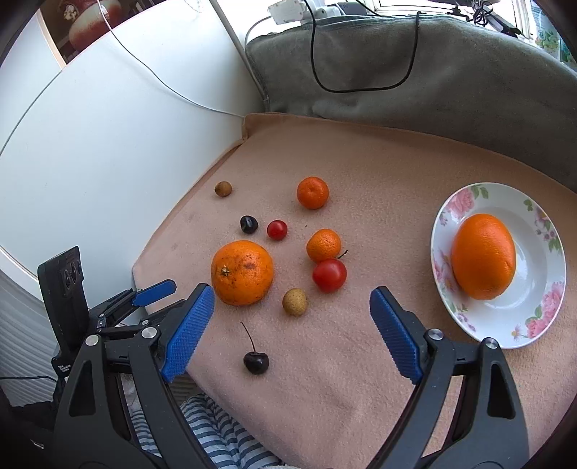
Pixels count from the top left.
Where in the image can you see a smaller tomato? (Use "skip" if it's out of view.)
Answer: 277,230
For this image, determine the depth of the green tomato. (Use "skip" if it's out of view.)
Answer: skip
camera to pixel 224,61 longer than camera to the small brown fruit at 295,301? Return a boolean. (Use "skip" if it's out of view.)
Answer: true
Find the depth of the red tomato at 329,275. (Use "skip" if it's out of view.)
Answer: 8.0 in
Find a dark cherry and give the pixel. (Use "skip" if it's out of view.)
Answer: 249,224
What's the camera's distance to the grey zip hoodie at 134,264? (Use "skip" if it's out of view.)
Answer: skip
